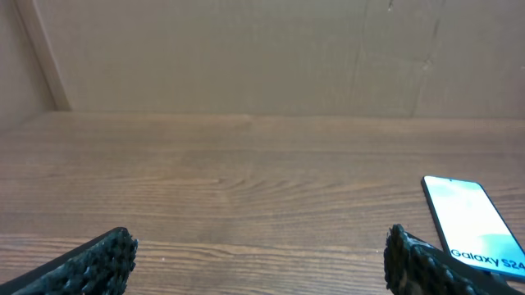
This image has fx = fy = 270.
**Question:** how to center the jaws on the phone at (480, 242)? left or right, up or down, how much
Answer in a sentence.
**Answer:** Move the gripper 23.8 centimetres right and 14.9 centimetres down.

